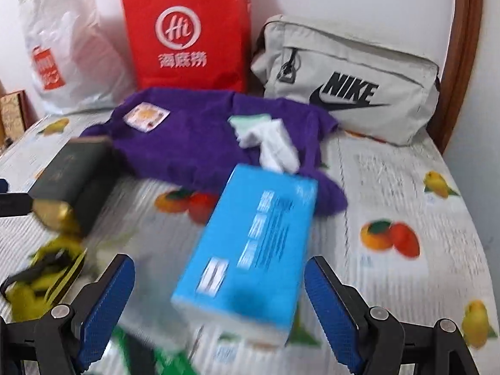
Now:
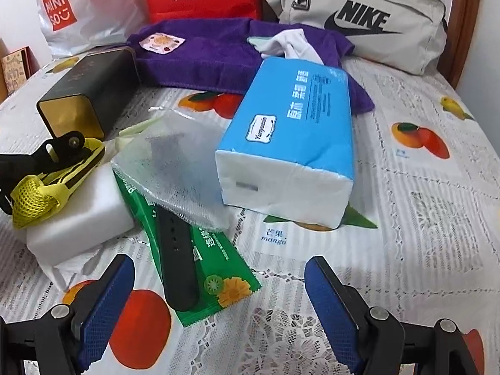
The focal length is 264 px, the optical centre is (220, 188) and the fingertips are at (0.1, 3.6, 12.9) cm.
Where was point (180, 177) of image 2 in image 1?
[146, 308]
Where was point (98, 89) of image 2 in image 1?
[77, 191]
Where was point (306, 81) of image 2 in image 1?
[268, 210]
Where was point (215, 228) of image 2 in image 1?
[173, 350]
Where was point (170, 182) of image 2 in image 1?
[137, 314]
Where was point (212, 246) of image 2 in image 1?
[169, 365]
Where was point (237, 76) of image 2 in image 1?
[210, 179]
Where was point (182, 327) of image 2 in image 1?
out of view
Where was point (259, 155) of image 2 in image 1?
[207, 306]
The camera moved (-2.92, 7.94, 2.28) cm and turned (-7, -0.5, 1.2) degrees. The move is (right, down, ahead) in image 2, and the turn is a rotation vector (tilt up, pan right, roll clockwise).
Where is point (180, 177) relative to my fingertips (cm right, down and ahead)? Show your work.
In image 1: (146, 308)
Lens distortion: too large to triangulate
Estimated depth ≈ 18.9 cm
Right of the camera = (x − centre x) × depth / focal length = (180 − 220) × 18.9 / 264 = -2.9 cm
Down from the camera = (y − centre y) × depth / focal length = (177 − 188) × 18.9 / 264 = -0.8 cm
From the fingertips = (right, down, depth) − fingertips = (-2.9, -0.8, 18.9) − (0.1, 3.6, 12.9) = (-3.0, -4.4, 6.0) cm
Between the fingers? no
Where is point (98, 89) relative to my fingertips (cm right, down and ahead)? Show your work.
In image 1: (77, 191)
Lens distortion: too large to triangulate
Estimated depth ≈ 23.5 cm
Right of the camera ≈ -12.5 cm
Down from the camera ≈ -10.1 cm
From the fingertips = (right, down, depth) − fingertips = (-12.5, -10.1, 23.5) − (0.1, 3.6, 12.9) = (-12.6, -13.7, 10.6) cm
Between the fingers? no
